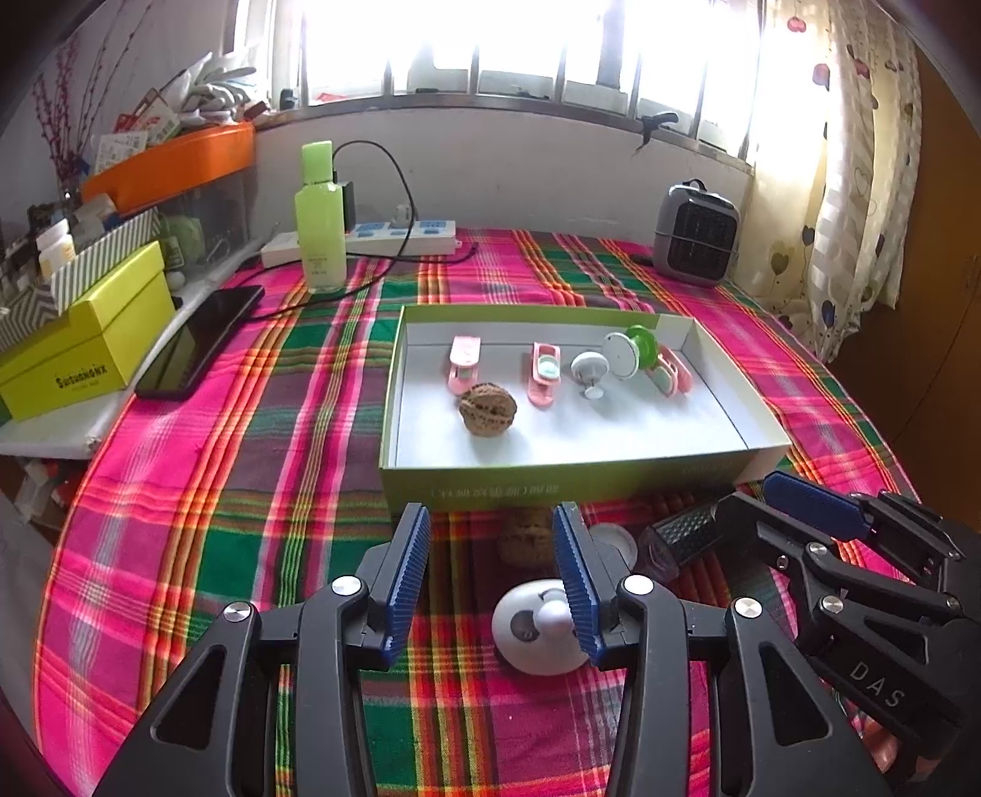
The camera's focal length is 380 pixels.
What should the robot do to move the walnut located at (488, 408) to where the pink oblong clip located at (465, 355) is? Give the distances along the camera's left/right, up/down and forward/back.
1: left by 1.5 centimetres; up by 3.3 centimetres; forward by 2.9 centimetres
2: left by 1.5 centimetres; down by 3.3 centimetres; forward by 2.9 centimetres

1: left by 1.5 centimetres; up by 3.3 centimetres; forward by 2.9 centimetres

Does the walnut have a width below 6 centimetres?
1: No
2: Yes

2: Yes

If the white panda-faced toy were slid to the pink oblong clip, which way would it move in the image, down or up?
1: down
2: up

2: up

depth check: moving the walnut to the white panda-faced toy, does it go closer to the camera or farther from it?
1: farther
2: closer

2: closer

